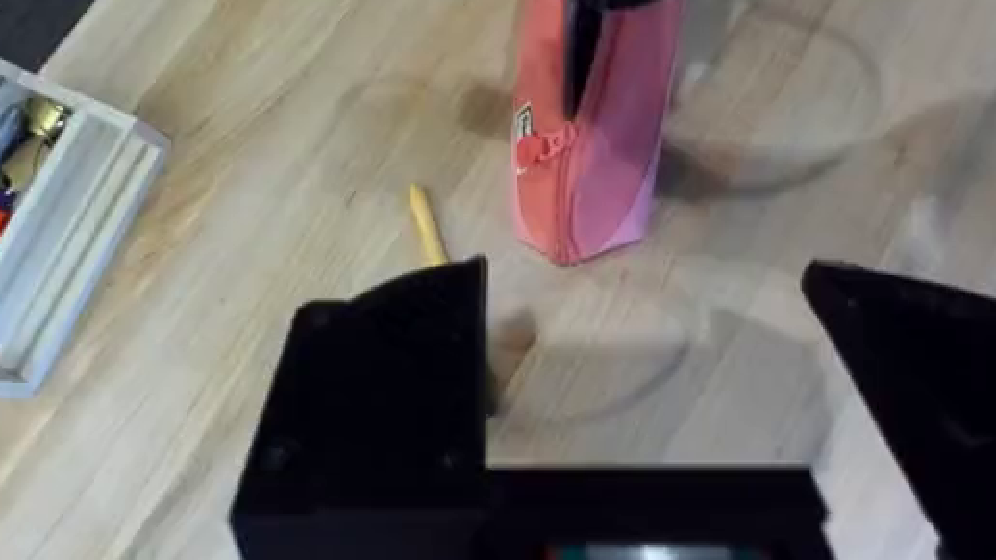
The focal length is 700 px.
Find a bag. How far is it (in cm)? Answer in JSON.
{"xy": [585, 152], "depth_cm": 33.7}
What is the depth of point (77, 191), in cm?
45.1
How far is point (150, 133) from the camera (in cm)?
44.9
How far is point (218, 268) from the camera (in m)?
0.444
